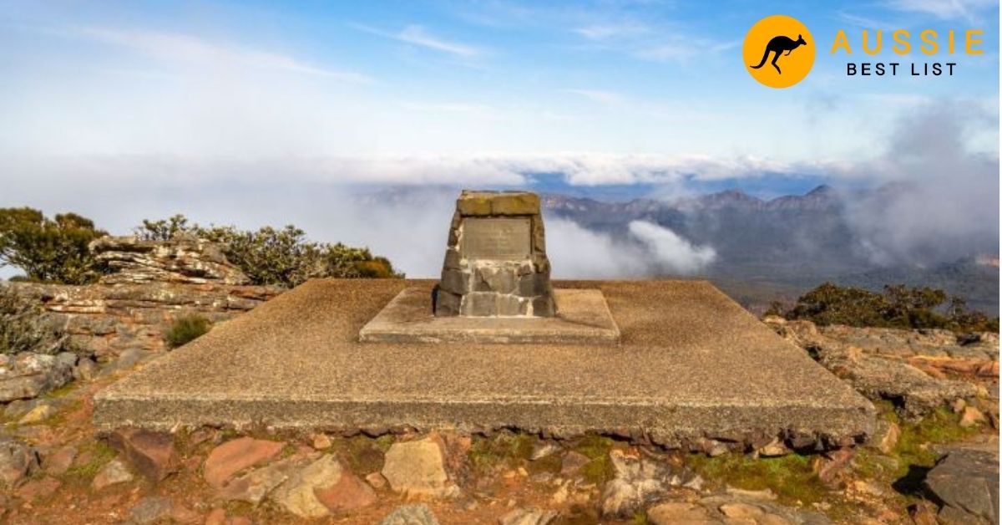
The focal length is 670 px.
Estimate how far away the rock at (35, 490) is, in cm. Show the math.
Edges: (14, 495), (61, 482)
True size ≈ 37.4 cm
Size in the image = √((61 − 14)² + (495 − 482)²) = 49 px
Distance from the camera = focal length × true size / size in the image = 670 × 37.4 / 49 = 511.4 cm
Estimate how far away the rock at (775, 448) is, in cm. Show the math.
Edges: (757, 456), (782, 440)
True size ≈ 24.5 cm
Size in the image = √((782 − 757)² + (456 − 440)²) = 30 px
Distance from the camera = focal length × true size / size in the image = 670 × 24.5 / 30 = 547.2 cm
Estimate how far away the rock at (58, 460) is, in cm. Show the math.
Edges: (42, 466), (77, 450)
True size ≈ 31.5 cm
Size in the image = √((77 − 42)² + (466 − 450)²) = 38 px
Distance from the camera = focal length × true size / size in the image = 670 × 31.5 / 38 = 555.4 cm
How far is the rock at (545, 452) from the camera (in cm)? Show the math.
Edges: (529, 458), (561, 447)
True size ≈ 28.2 cm
Size in the image = √((561 − 529)² + (458 − 447)²) = 34 px
Distance from the camera = focal length × true size / size in the image = 670 × 28.2 / 34 = 555.7 cm
